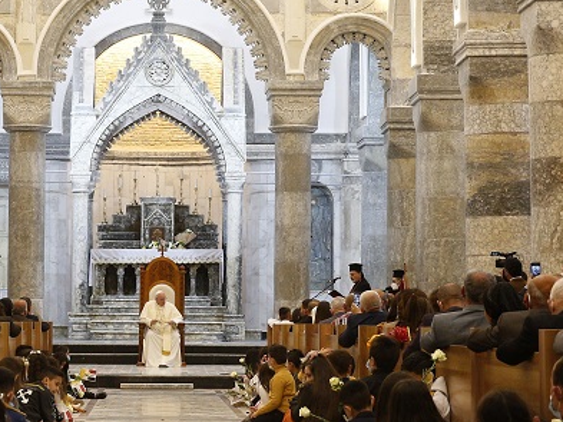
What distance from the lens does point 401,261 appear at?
22.3m

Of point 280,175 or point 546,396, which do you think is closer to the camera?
point 546,396

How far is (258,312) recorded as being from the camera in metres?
29.2

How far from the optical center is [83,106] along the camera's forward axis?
30.8m

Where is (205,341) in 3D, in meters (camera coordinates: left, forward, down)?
(1.47, 28.85, 2.53)

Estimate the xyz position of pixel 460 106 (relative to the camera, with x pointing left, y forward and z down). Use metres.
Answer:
(-2.31, 19.76, -1.36)

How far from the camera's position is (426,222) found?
1947cm

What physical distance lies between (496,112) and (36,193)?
29.5 ft

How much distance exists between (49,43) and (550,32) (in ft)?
37.1

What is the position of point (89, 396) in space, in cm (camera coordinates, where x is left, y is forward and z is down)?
(243, 1875, 236)

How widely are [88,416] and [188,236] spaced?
47.3 ft

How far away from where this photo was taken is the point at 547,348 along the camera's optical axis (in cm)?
654

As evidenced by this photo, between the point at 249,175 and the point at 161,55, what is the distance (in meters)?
3.04

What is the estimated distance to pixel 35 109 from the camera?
74.7 ft

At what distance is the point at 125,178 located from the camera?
34.8 meters

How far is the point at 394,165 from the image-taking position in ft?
74.3

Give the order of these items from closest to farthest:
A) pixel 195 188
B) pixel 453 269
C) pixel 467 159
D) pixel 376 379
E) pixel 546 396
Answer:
pixel 546 396 → pixel 376 379 → pixel 467 159 → pixel 453 269 → pixel 195 188

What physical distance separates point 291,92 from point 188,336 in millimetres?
7979

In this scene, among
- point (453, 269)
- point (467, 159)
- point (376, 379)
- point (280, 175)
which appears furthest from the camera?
point (280, 175)

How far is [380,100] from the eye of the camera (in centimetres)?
2707

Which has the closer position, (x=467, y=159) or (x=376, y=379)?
(x=376, y=379)

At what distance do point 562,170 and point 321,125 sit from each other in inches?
786

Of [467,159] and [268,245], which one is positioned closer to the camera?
[467,159]
